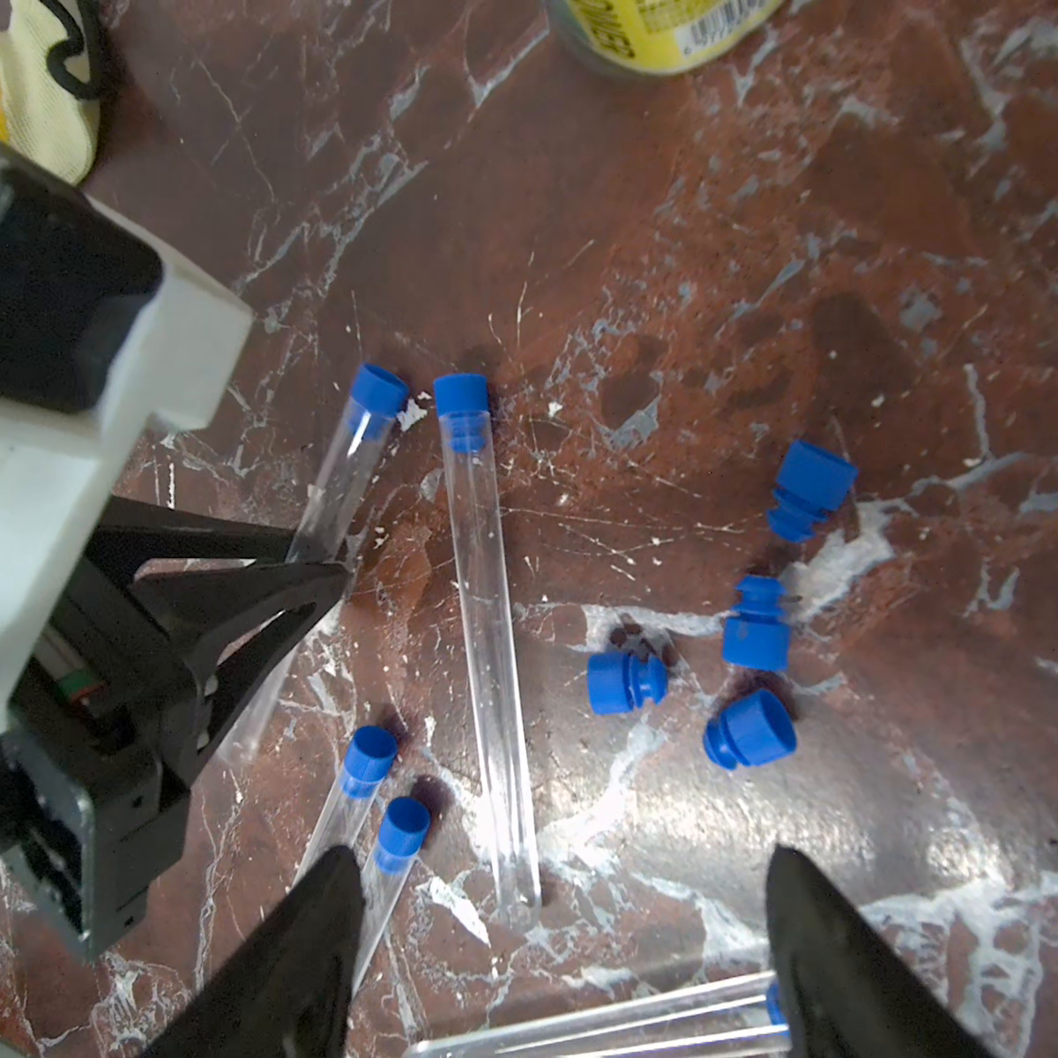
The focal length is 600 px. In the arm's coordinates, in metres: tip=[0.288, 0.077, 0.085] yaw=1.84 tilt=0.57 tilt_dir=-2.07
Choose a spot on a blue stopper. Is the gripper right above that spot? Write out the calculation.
Blue stopper: at (751, 736)
Spot straight below the gripper: (680, 703)
Error right in the image ≈ 0.021 m
Error up in the image ≈ 0.000 m
Image right, in the arm's axes = (cos(yaw), sin(yaw)) = (cos(1.84), sin(1.84)) = (-0.266, 0.964)
Image up, in the arm's axes = (-sin(yaw), cos(yaw)) = (-0.964, -0.266)
Move = error right · image right + error up · image up = 0.021 · (-0.266, 0.964) + 0.000 · (-0.964, -0.266) = (-0.006, 0.020) m
New position = tip + move = (0.288, 0.077) + (-0.006, 0.020) = (0.282, 0.097) m
Length of the move = √((-0.006)² + 0.020²) = 0.021 m
Lined up (within 0.02 m)? 0.021 ≥ 0.02, so no
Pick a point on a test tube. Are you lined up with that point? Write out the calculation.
Test tube: at (464, 394)
Spot straight below the gripper: (680, 703)
Error right in the image ≈ -0.062 m
Error up in the image ≈ 0.080 m
Image right, in the arm's axes = (cos(yaw), sin(yaw)) = (cos(1.84), sin(1.84)) = (-0.266, 0.964)
Image up, in the arm's axes = (-sin(yaw), cos(yaw)) = (-0.964, -0.266)
Move = error right · image right + error up · image up = -0.062 · (-0.266, 0.964) + 0.080 · (-0.964, -0.266) = (-0.061, -0.081) m
New position = tip + move = (0.288, 0.077) + (-0.061, -0.081) = (0.227, -0.004) m
Length of the move = √((-0.061)² + (-0.081)²) = 0.101 m
Lined up (within 0.02 m)? 0.101 ≥ 0.02, so no
